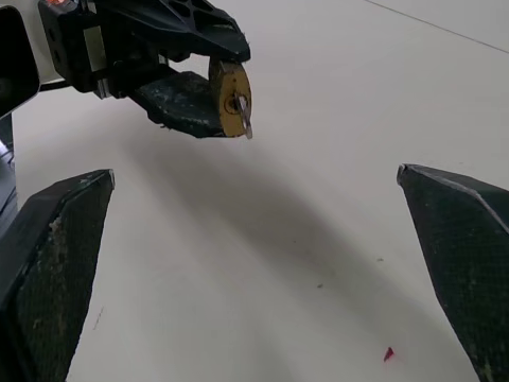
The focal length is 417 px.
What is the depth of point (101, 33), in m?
0.168
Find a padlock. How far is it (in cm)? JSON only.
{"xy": [230, 99], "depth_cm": 14.1}
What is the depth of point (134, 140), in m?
0.359
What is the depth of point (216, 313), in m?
0.218
